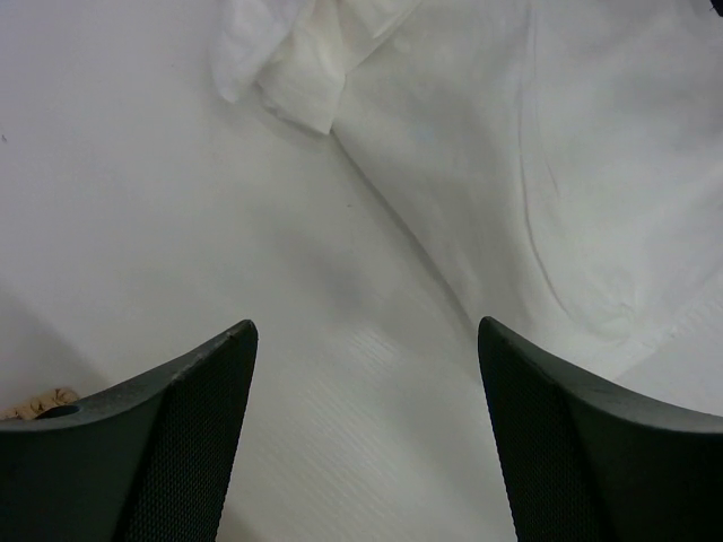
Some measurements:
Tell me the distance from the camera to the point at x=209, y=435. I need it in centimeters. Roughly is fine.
11 centimetres.
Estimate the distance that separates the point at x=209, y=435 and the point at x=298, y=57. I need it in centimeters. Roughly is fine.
22 centimetres.
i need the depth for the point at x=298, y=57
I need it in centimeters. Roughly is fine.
25 centimetres.
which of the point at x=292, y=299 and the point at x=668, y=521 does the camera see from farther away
The point at x=292, y=299.
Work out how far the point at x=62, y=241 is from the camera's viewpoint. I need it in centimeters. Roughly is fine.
28 centimetres.
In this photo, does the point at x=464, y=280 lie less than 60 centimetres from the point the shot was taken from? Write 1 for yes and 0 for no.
1
